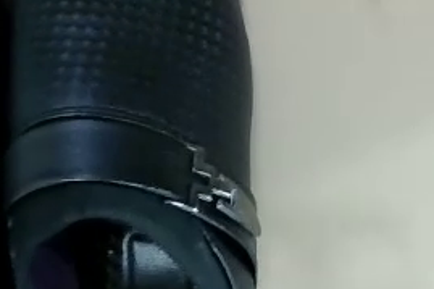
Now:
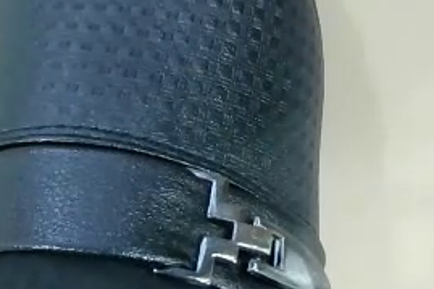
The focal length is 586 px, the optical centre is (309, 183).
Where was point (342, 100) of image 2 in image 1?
[331, 158]
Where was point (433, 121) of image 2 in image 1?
[431, 201]
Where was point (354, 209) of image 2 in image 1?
out of view
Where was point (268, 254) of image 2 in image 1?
on the gripper
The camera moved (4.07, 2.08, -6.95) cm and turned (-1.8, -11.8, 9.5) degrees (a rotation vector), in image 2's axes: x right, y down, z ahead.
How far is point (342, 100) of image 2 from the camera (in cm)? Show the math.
Same point in image 1: (331, 158)
Lens distortion: small
Corrected for the turn = (331, 158) rotated by (1.8, 11.8, -9.5) degrees = (448, 125)
Parallax in x = 448 - 342 = 106 px
Pixels from centre = 448 - 309 = 139 px
Depth = (focal length · move right - pixels from centre · move ahead) / parallax = (586 · 4.07 - 139 · (-6.95)) / 106 = (2385.02 - (-966.05)) / 106 = 3351.07 / 106 = 31.6 cm
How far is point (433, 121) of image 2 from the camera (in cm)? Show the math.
Same point in image 1: (431, 201)
Lens distortion: small
Corrected for the turn = (431, 201) rotated by (1.8, 11.8, -9.5) degrees = (564, 151)
Parallax in x = 564 - 433 = 131 px
Pixels from centre = 564 - 309 = 255 px
Depth = (focal length · move right - pixels from centre · move ahead) / parallax = (586 · 4.07 - 255 · (-6.95)) / 131 = (2385.02 - (-1772.25)) / 131 = 4157.27 / 131 = 31.7 cm
